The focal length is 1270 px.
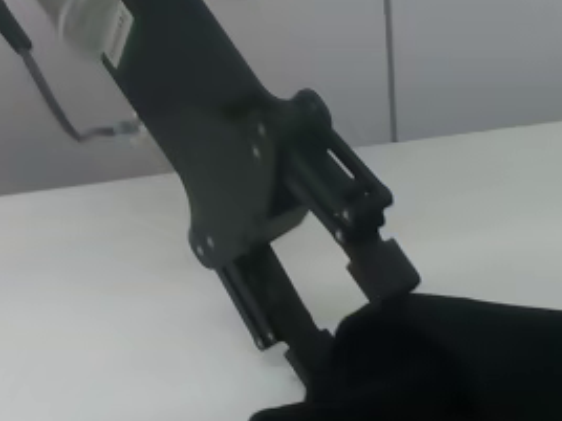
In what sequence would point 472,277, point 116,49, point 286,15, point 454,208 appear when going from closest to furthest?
point 116,49 → point 472,277 → point 454,208 → point 286,15

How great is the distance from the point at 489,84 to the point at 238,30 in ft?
0.572

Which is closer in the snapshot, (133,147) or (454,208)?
(454,208)

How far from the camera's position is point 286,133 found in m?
0.415

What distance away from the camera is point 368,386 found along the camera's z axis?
0.451 meters

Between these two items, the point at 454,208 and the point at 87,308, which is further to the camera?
the point at 454,208

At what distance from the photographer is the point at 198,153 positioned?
1.456 ft

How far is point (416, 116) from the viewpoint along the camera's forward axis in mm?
868

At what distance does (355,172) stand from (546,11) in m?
0.487

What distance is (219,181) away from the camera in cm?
44.1

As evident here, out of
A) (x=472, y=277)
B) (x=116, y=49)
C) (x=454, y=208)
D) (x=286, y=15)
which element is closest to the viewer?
(x=116, y=49)

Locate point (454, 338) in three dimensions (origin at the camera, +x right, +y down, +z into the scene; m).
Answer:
(0.065, 0.048, 0.474)

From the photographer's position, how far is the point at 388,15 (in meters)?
0.846

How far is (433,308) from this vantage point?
491 mm

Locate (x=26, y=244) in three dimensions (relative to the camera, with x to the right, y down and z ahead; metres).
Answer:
(-0.130, 0.018, 0.671)

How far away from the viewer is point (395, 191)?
0.700m

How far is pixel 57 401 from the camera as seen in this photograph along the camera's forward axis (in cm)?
49.9

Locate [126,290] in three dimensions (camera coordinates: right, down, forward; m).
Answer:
(-0.072, 0.037, 0.600)

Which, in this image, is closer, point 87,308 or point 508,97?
point 87,308

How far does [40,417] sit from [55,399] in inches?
0.61

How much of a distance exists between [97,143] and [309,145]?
1.463 feet

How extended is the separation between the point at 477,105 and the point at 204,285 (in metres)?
0.341

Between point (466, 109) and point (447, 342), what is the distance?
422 mm
